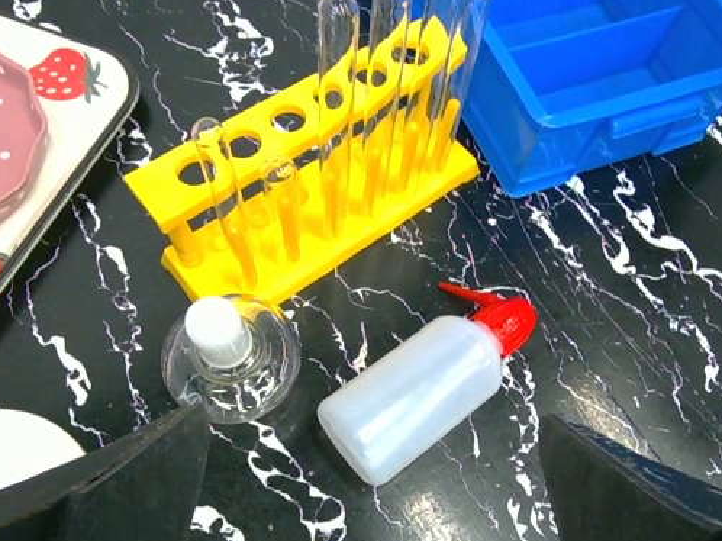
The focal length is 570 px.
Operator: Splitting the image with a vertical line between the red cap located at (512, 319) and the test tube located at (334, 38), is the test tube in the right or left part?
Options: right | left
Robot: left
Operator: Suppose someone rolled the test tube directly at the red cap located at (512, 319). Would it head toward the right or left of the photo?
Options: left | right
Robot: right
